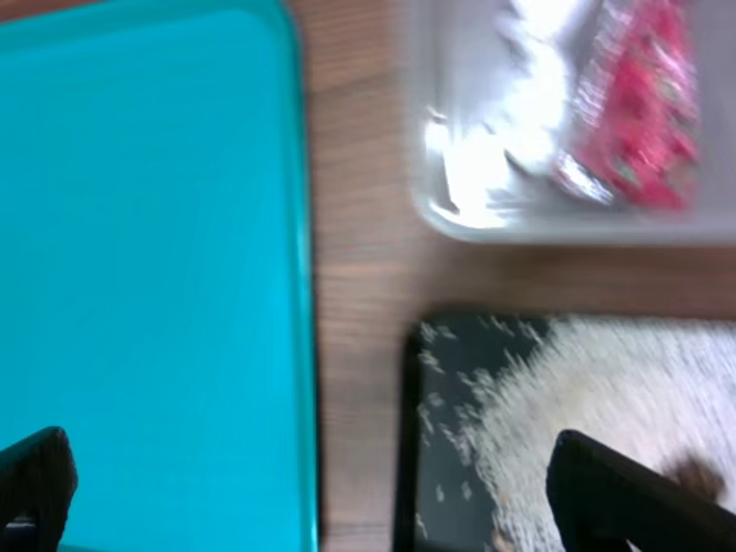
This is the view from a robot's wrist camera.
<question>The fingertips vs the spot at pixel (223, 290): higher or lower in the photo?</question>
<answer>Lower.</answer>
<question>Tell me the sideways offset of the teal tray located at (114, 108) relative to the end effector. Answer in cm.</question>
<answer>Left: 13.9 centimetres.</answer>
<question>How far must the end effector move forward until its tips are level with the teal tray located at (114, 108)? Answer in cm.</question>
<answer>29.4 centimetres.</answer>
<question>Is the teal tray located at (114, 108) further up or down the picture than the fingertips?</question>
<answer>Up.</answer>
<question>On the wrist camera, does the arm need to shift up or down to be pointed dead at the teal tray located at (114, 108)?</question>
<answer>Up.</answer>
